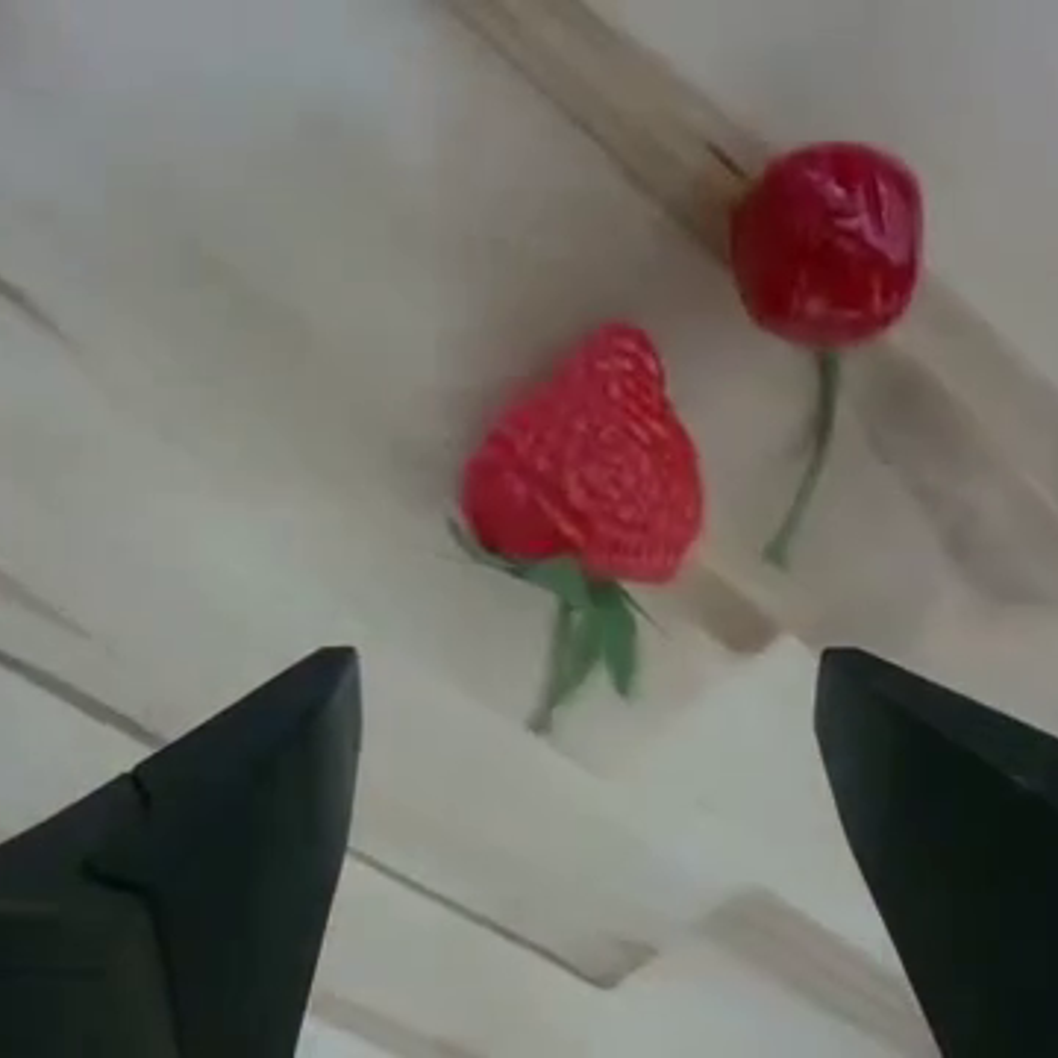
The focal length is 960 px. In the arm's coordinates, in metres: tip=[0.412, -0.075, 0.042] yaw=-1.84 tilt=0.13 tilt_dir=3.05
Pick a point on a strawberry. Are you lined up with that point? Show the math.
Strawberry: pixel (589, 468)
Spot straight below the gripper: (605, 604)
Error right in the picture ≈ -0.003 m
Error up in the picture ≈ 0.020 m
Picture right, in the arm's axes = (cos(yaw), sin(yaw)) = (cos(-1.84), sin(-1.84)) = (-0.266, -0.964)
Picture up, in the arm's axes = (-sin(yaw), cos(yaw)) = (0.964, -0.266)
Move = error right * picture right + error up * picture up = -0.003 * (-0.266, -0.964) + 0.020 * (0.964, -0.266) = (0.020, -0.002) m
New position = tip + move = (0.412, -0.075) + (0.020, -0.002) = (0.432, -0.077) m
Distance to move = sqrt(0.020^2 + (-0.002)^2) = 0.02010 m
Lined up (within 0.02 m)? 0.02010 >= 0.02, so no
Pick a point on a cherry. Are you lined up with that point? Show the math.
Cherry: pixel (830, 242)
Spot straight below the gripper: (605, 604)
Error right in the picture ≈ 0.026 m
Error up in the picture ≈ 0.046 m
Picture right, in the arm's axes = (cos(yaw), sin(yaw)) = (cos(-1.84), sin(-1.84)) = (-0.266, -0.964)
Picture up, in the arm's axes = (-sin(yaw), cos(yaw)) = (0.964, -0.266)
Move = error right * picture right + error up * picture up = 0.026 * (-0.266, -0.964) + 0.046 * (0.964, -0.266) = (0.037, -0.037) m
New position = tip + move = (0.412, -0.075) + (0.037, -0.037) = (0.449, -0.112) m
Distance to move = sqrt(0.037^2 + (-0.037)^2) = 0.052 m
Lined up (within 0.02 m)? 0.052 >= 0.02, so no
